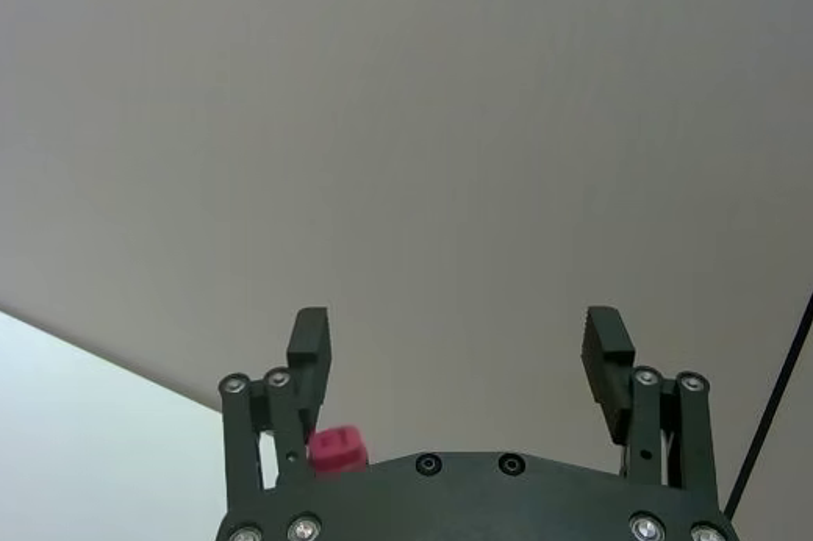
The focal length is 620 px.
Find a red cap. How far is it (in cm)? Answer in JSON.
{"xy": [336, 451], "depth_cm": 13.2}
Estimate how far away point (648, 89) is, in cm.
26.4
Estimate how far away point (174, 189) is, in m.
0.364
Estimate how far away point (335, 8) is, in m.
0.306
